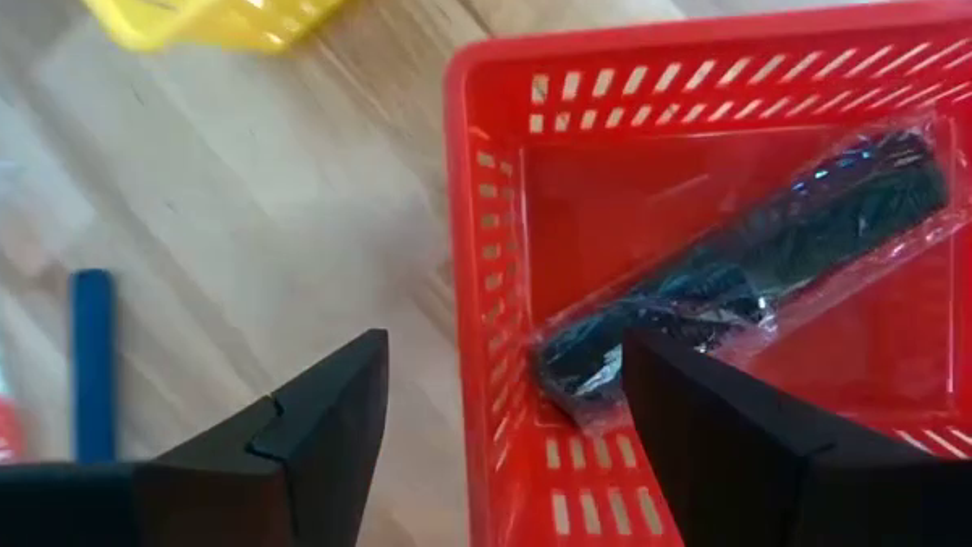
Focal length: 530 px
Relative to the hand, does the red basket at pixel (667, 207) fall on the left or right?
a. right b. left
a.
